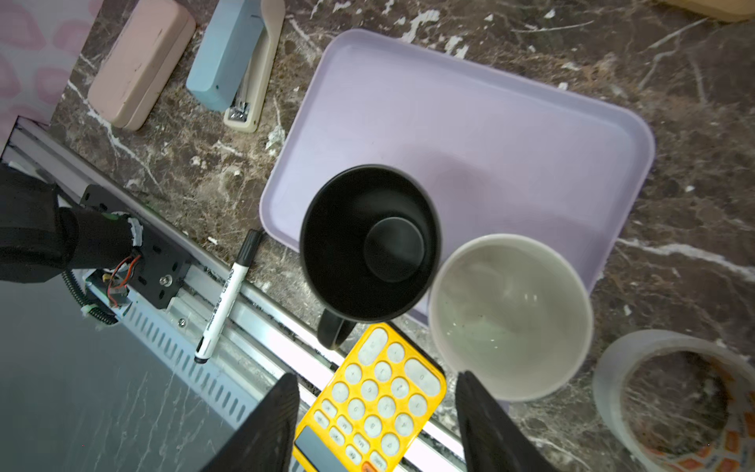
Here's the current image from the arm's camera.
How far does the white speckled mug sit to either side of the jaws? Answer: right: 4.4 inches
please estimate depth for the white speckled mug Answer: 8.6 inches
